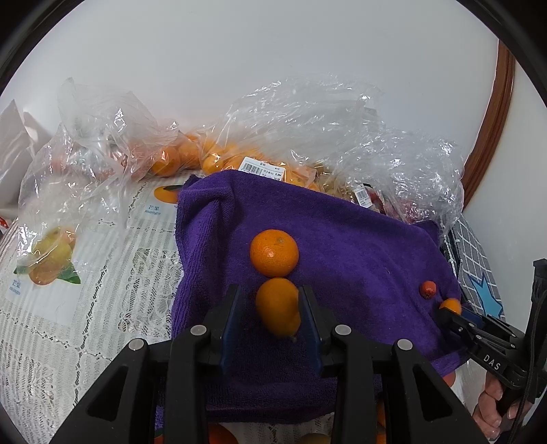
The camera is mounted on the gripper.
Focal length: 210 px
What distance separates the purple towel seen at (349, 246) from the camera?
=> 23.7 cm.
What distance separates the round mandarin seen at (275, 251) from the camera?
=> 15.8 cm.
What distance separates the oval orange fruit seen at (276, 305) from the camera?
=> 12.3 cm.
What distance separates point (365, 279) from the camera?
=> 20.2 cm.
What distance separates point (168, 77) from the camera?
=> 23.2 cm.
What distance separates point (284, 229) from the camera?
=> 22.4 cm.
